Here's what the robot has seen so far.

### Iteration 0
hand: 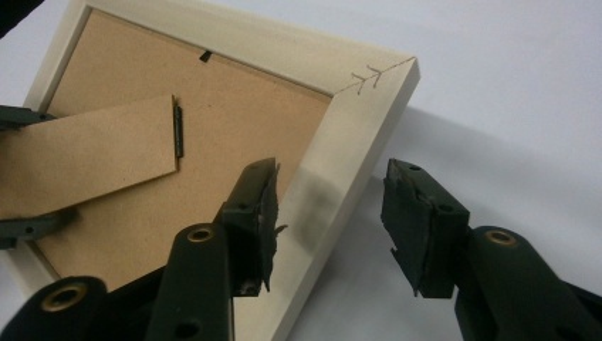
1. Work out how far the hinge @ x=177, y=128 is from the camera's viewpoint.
Approximately 178 mm.
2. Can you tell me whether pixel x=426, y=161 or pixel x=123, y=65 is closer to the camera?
Pixel x=426, y=161 sits closer.
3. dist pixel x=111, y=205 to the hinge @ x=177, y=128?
It's about 70 mm.
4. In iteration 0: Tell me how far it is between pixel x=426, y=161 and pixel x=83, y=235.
Estimated: 224 mm.
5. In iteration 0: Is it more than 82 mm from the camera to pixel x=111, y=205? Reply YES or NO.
YES

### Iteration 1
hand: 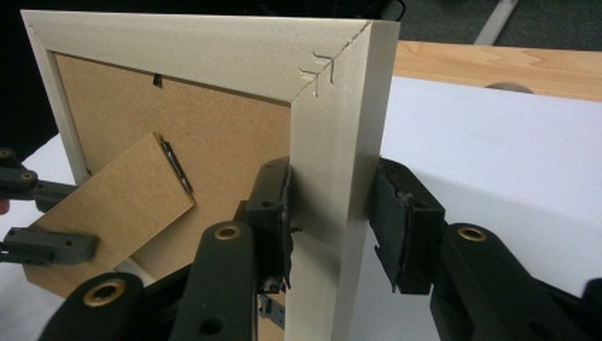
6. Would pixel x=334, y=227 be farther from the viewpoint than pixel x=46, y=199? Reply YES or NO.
NO
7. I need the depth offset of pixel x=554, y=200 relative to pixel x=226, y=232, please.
Just about 139 mm.
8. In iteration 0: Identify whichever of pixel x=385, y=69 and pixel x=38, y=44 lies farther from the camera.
Farther: pixel x=38, y=44
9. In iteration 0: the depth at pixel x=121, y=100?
I'd estimate 202 mm.
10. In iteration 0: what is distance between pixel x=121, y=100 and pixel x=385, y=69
It comes to 172 mm.
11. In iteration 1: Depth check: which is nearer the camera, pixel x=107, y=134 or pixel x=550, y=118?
It's pixel x=107, y=134.
